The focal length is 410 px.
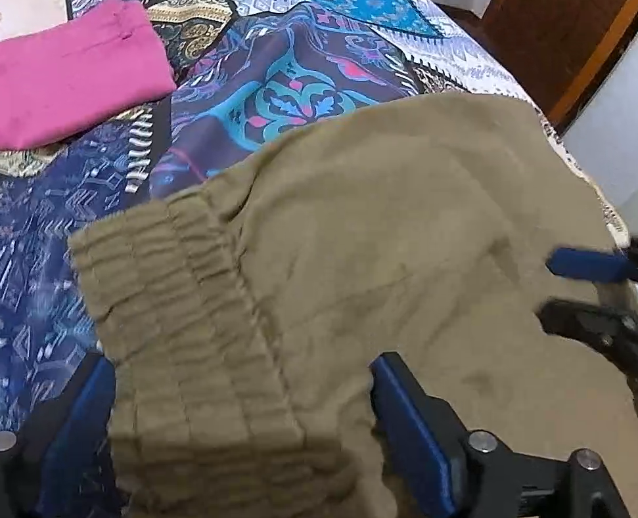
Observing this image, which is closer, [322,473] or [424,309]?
[322,473]

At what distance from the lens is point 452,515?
62 mm

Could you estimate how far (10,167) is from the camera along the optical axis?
0.223 m

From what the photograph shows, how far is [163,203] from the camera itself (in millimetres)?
124

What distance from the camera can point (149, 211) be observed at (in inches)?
4.76

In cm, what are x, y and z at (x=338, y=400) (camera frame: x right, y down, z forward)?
(0.6, 3.6, 9.9)

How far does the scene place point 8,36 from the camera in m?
0.273

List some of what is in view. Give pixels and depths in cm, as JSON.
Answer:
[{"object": "gathered elastic waistband", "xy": [201, 331], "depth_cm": 10.1}, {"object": "folded pink garment", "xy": [30, 95], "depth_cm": 24.4}]

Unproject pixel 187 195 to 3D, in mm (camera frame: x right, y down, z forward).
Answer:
(-43, -21, 128)

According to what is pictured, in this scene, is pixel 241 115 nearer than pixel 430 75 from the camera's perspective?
Yes

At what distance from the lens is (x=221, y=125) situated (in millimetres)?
180

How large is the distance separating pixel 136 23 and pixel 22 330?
29.0cm

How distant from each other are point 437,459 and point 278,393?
1.65 inches

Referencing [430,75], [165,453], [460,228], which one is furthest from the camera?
[430,75]

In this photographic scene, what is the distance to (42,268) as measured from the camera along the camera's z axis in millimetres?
149

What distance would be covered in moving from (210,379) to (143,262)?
4.1 cm

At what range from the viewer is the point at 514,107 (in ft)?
1.018
